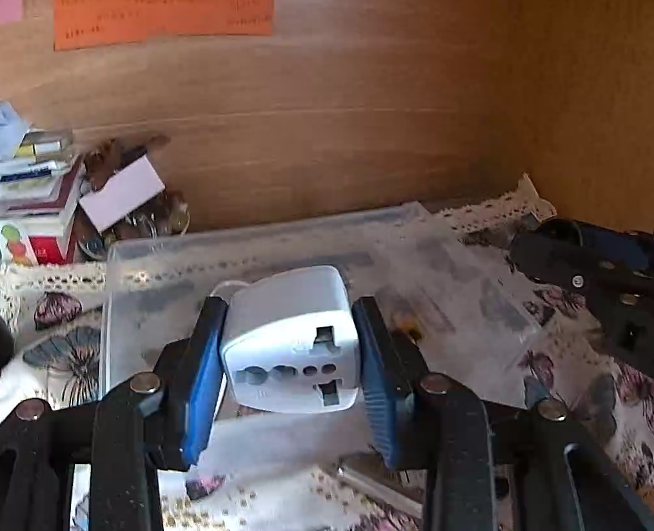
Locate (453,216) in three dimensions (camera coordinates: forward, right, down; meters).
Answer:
(0.443, 0.148, -0.053)

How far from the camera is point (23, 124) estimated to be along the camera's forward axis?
10.23 inches

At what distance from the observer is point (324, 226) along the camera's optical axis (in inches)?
15.66

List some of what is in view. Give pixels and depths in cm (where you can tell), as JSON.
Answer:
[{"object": "white travel plug adapter", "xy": [292, 341], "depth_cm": 10.1}, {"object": "clear plastic bin", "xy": [150, 257]}]

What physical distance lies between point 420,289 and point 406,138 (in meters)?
0.193

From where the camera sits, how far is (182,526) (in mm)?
177

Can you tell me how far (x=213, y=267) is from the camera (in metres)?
0.350

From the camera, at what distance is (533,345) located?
1.013 ft

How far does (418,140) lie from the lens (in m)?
0.453

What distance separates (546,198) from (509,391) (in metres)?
0.262

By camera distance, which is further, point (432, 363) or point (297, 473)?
point (432, 363)

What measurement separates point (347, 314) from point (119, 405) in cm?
6.1

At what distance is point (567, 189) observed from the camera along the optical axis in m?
0.392

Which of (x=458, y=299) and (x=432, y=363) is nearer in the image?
(x=432, y=363)

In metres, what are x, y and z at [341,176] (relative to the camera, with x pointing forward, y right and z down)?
(0.446, 0.017, -0.102)

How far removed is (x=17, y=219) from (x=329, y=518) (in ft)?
0.956

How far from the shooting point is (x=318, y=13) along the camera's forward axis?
1.048 feet
